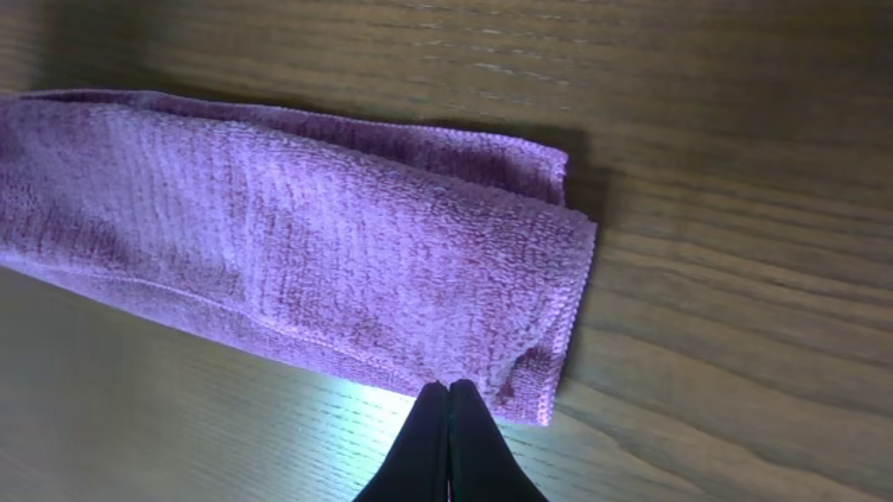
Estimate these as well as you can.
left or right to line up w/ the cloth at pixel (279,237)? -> left
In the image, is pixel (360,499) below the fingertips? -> yes
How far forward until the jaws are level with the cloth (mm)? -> 97
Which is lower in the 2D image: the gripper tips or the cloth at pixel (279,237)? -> the gripper tips
